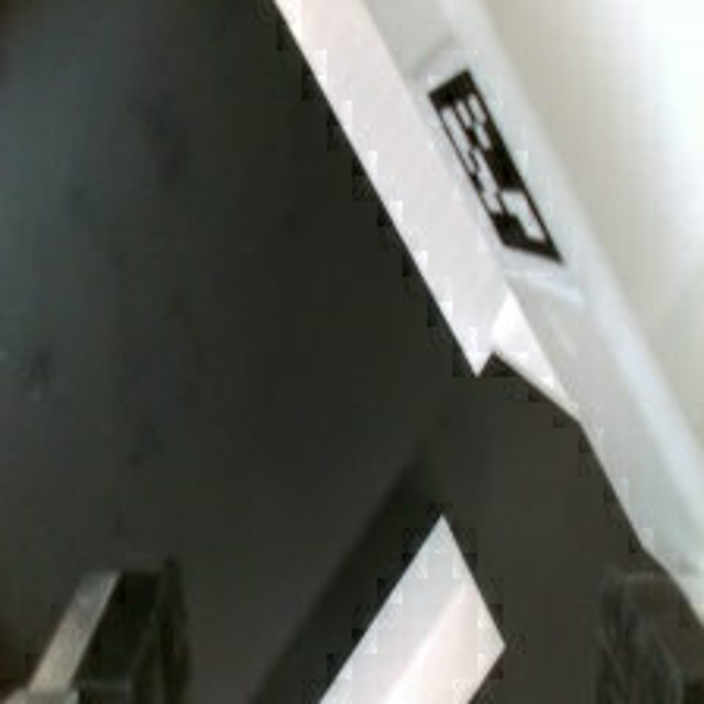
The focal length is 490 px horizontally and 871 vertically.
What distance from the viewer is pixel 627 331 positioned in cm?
6.2

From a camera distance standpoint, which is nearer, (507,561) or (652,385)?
(652,385)

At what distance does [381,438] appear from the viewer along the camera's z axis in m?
0.187

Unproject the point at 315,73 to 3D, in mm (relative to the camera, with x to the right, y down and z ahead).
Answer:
(-14, -53, 172)

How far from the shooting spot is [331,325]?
7.13 inches

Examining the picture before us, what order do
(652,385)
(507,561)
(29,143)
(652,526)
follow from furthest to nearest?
(507,561) > (29,143) > (652,526) > (652,385)

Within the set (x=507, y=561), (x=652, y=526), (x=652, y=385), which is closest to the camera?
(x=652, y=385)

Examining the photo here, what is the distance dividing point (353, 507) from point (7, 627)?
0.412ft

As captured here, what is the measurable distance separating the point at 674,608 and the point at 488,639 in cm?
9.9

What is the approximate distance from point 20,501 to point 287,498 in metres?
0.092

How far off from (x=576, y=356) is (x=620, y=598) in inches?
0.91

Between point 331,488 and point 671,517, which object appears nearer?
point 671,517

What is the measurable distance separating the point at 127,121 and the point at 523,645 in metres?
0.186

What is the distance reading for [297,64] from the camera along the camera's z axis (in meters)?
0.172

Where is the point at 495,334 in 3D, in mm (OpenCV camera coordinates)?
(52, -2, 187)

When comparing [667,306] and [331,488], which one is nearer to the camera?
[667,306]

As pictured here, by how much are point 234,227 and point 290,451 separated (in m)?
0.050

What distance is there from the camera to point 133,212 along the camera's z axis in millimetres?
170

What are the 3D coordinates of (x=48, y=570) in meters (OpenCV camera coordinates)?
(-0.109, 0.045, 0.177)

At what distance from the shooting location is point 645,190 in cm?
8.8

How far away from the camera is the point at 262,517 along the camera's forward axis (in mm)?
184

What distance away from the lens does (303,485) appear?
185mm

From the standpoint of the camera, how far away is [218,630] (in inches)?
7.33
